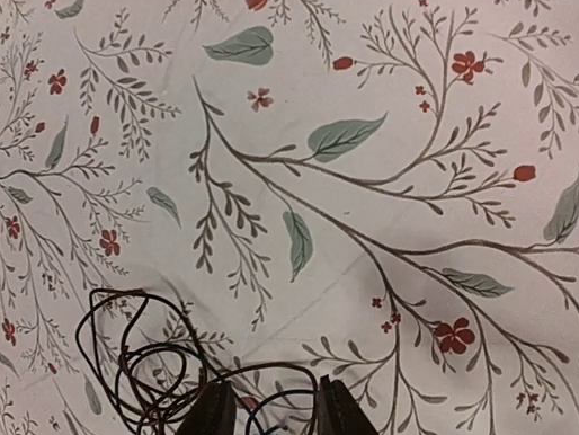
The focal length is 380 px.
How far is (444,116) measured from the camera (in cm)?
13.7

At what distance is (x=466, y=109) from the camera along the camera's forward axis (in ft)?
0.442

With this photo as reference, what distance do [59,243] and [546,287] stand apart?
0.783ft

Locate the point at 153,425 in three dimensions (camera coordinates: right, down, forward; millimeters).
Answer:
(-70, 111, 174)

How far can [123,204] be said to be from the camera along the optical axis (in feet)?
0.575

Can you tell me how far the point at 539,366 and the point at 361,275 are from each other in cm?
8.7

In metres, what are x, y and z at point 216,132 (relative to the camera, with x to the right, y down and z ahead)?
(-0.031, -0.037, 0.162)

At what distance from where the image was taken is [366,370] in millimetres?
146

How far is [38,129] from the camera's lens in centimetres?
19.3

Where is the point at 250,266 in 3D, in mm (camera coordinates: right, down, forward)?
(-16, 20, 158)

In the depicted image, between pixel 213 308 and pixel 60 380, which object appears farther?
pixel 60 380

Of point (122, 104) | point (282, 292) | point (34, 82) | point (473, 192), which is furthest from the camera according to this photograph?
point (34, 82)

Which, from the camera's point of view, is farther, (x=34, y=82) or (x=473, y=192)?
(x=34, y=82)

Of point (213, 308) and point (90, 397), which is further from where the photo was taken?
point (90, 397)

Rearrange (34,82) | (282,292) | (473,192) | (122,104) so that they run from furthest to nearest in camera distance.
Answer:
(34,82), (122,104), (282,292), (473,192)

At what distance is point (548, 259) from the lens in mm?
127

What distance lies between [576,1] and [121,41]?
8.88 inches

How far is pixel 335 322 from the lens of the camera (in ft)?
0.490

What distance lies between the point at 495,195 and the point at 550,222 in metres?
0.026

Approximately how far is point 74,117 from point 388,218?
17.0 cm

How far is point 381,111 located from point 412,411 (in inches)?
4.85

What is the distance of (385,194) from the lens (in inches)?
5.66

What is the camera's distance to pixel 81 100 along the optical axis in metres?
0.183
